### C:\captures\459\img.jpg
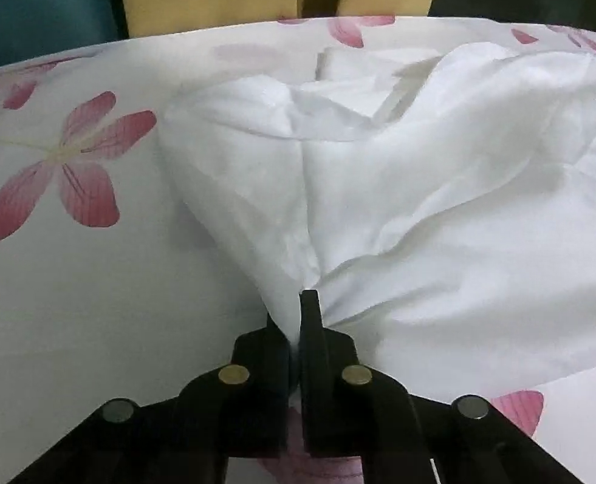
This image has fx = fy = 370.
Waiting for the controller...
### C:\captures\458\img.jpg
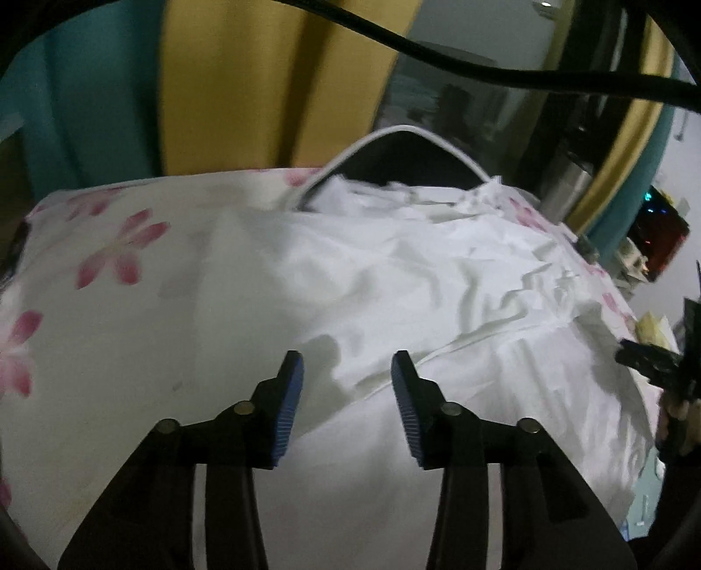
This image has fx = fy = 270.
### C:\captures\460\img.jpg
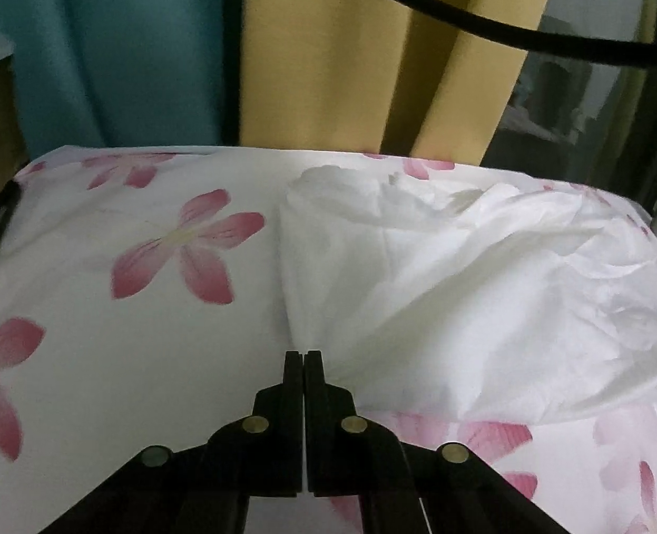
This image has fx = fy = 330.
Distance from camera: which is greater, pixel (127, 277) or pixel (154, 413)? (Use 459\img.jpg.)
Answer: Pixel (127, 277).
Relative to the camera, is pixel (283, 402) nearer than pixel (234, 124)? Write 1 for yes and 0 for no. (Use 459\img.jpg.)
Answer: 1
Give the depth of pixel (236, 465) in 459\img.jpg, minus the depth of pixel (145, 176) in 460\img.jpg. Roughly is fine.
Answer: -13 cm.
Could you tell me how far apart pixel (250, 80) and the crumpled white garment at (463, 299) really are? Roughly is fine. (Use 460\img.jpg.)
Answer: 23 cm.
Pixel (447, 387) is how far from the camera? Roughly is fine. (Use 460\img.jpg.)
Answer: 13 cm.
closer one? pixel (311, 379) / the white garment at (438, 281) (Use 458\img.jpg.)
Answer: Pixel (311, 379).
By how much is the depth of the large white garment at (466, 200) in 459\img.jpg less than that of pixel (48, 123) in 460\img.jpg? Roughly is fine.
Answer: 4 cm.
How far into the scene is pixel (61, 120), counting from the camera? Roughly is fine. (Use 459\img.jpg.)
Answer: 18 cm.
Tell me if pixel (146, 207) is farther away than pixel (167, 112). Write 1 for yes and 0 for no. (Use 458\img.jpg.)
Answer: 1
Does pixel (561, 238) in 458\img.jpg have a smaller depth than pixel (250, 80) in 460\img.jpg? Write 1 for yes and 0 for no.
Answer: 0
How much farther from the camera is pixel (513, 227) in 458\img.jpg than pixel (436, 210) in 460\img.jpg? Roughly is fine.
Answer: 11 cm.
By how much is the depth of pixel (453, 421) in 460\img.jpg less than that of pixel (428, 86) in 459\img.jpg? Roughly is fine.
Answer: 5 cm.
